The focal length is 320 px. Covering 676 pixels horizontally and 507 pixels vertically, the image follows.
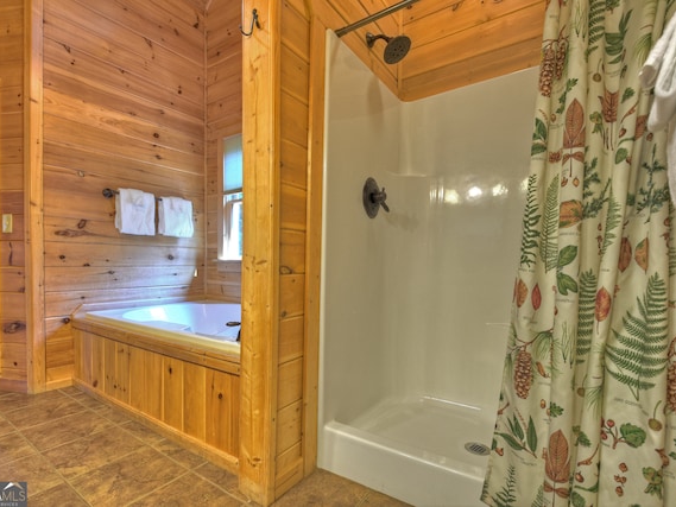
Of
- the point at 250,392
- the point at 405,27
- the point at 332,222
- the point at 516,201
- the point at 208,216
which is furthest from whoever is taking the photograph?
the point at 208,216

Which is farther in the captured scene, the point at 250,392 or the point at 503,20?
the point at 503,20

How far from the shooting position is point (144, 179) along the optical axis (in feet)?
8.92

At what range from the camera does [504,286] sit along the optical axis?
5.77ft

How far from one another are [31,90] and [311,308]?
2394 mm

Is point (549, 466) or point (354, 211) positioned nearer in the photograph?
point (549, 466)

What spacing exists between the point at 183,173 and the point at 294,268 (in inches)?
91.2

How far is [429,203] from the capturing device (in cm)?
200

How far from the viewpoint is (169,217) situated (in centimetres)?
280

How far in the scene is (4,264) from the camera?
2114mm

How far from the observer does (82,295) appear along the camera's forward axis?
2.32 metres

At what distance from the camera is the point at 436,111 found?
1.96 meters

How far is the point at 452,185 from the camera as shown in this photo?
1925mm

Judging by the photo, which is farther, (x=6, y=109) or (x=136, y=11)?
(x=136, y=11)

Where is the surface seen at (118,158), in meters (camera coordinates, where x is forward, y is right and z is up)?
(2.54, -1.75, 0.76)

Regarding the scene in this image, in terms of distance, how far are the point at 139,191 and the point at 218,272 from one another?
0.99 m

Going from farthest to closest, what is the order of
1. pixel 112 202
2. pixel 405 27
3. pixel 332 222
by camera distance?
pixel 112 202
pixel 405 27
pixel 332 222

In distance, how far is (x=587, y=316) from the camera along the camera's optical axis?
2.96 feet

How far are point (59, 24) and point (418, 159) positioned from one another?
2.64m

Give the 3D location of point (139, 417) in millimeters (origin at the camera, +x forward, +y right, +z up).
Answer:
(1740, -1081, -892)

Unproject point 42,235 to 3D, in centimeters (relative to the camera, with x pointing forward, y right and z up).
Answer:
(211, -196, 12)

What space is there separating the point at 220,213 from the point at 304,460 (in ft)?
7.91

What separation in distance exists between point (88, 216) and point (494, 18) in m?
2.97
